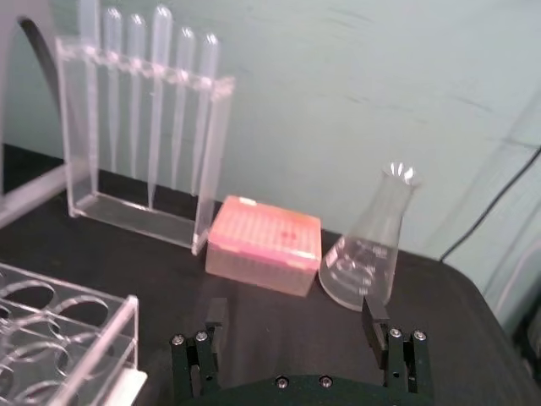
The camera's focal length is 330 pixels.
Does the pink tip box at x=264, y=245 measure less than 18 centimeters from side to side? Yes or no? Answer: yes
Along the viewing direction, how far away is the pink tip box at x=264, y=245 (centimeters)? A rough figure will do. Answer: Approximately 33 centimeters.
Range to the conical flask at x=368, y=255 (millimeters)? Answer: About 332 millimeters.
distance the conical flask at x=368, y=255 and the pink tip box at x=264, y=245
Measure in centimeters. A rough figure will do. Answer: Just about 10 centimeters.
